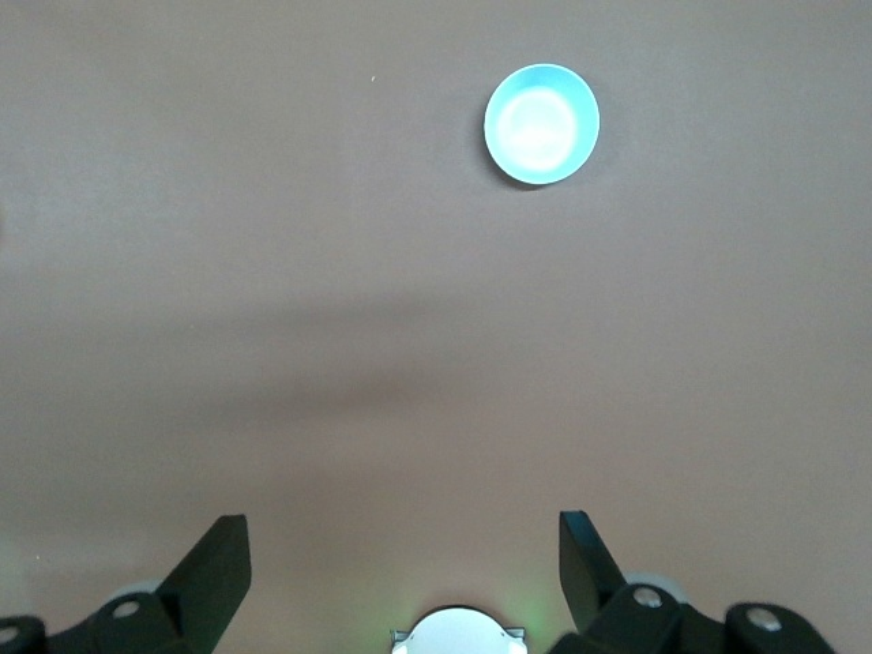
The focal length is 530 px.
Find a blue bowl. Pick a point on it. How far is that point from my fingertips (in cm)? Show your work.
Where the fingertips would meet: pixel (404, 521), depth ≈ 16.4 cm
Blue bowl: pixel (542, 112), depth ≈ 58.2 cm
Forward = object depth - fingertip depth = 58.2 - 16.4 = 41.8 cm
Right of the fingertips ≈ 12.5 cm
Down from the fingertips ≈ -30.0 cm
Straight-line distance = √(forward² + right² + down²) = √(41.8² + 12.5² + (-30.0)²) = 52.9 cm
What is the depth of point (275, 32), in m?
0.578
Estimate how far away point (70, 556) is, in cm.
73.1
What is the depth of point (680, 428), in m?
0.651
